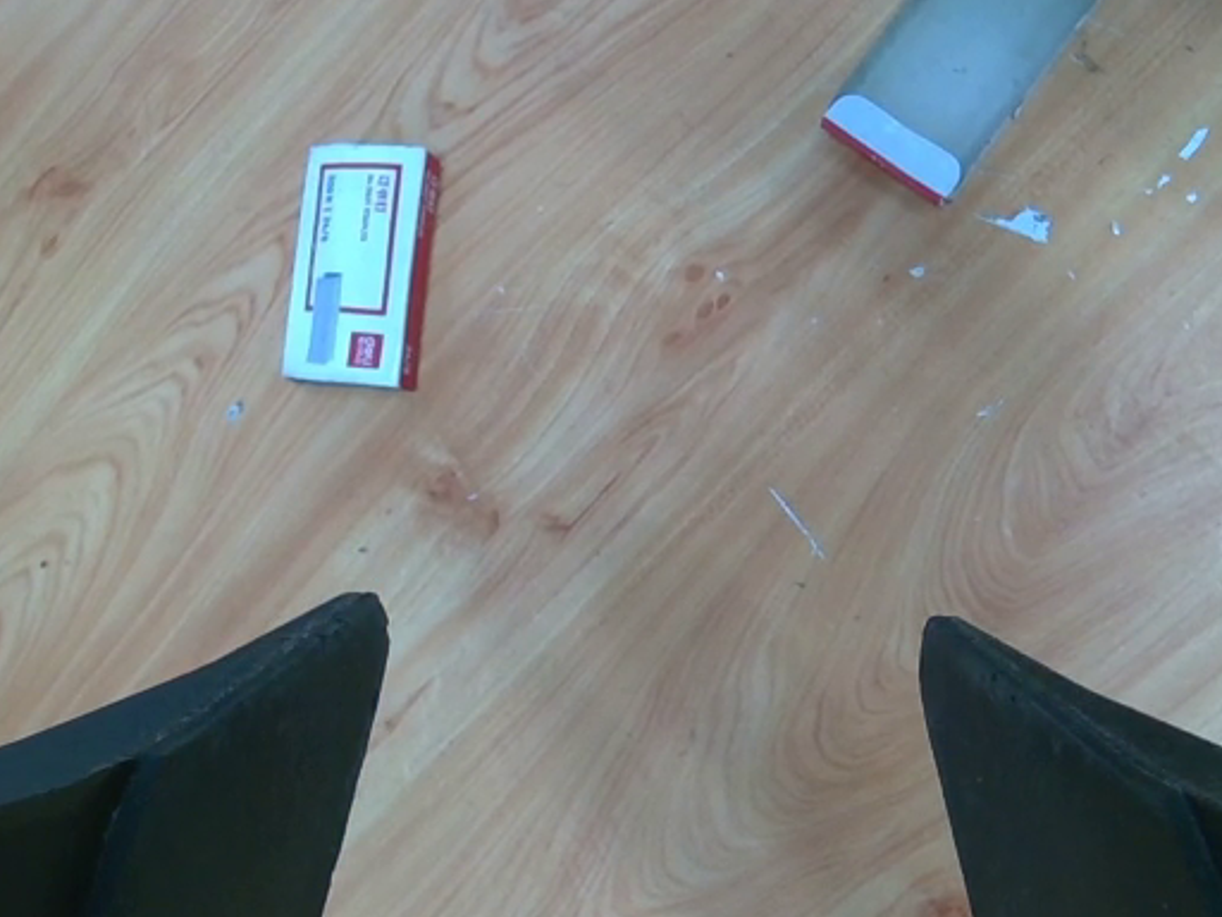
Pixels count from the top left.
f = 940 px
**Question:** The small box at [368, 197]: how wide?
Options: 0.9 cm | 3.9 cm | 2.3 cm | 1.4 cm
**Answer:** 3.9 cm

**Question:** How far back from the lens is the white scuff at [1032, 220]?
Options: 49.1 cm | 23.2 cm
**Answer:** 23.2 cm

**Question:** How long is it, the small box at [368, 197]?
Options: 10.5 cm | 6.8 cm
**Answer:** 6.8 cm

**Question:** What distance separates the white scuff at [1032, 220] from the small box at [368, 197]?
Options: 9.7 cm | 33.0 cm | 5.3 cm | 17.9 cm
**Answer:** 17.9 cm

